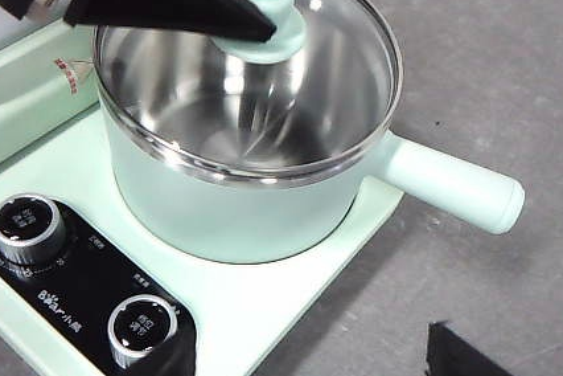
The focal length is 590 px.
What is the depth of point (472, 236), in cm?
44.7
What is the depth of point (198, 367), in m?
0.303
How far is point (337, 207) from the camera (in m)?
0.332
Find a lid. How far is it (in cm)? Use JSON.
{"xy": [245, 135], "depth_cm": 33.2}
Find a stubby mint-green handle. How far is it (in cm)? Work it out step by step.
Location: (483, 197)
Endpoints: (380, 159), (520, 212)
Size in pixels = √((520 − 380)² + (212 − 159)²) = 150 px
True size ≈ 7.9 cm
Depth = focal length × true size / size in pixels = 590 × 7.9 / 150 = 31.1 cm
